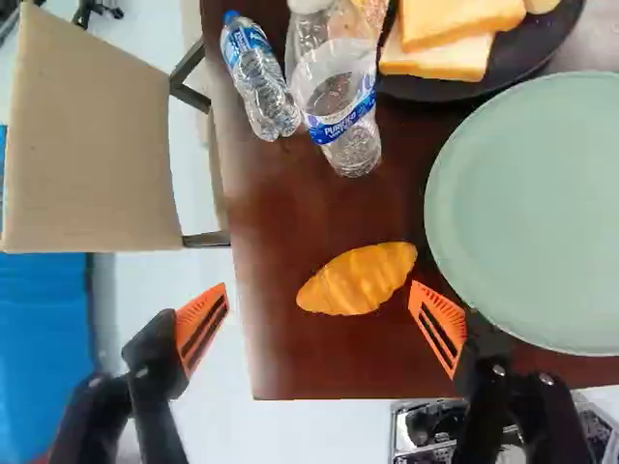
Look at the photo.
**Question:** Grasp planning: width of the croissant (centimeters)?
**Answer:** 6.6 cm

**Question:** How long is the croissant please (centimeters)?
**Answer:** Maybe 13.0 cm.

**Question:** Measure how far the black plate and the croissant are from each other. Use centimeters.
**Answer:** About 29.0 cm apart.

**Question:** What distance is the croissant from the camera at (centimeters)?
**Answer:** It's 22.8 cm away.

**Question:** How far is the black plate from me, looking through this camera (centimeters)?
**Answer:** 22.2 cm, roughly.

